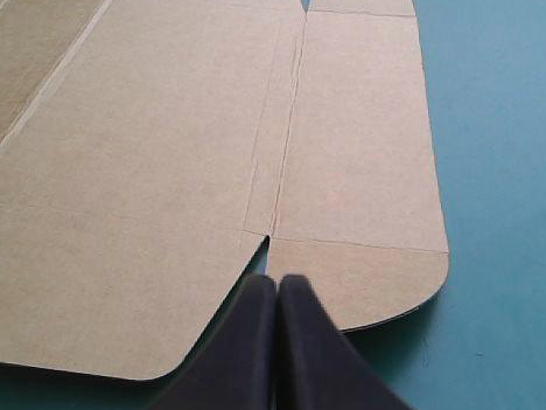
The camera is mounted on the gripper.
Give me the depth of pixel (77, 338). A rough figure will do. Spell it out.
Twenty-seven centimetres
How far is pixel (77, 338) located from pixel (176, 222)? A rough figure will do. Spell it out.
Eight centimetres
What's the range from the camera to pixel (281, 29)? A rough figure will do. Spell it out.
Forty-eight centimetres
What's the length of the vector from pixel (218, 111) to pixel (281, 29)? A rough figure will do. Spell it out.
Thirteen centimetres
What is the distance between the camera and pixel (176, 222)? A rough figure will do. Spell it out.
Thirty-three centimetres
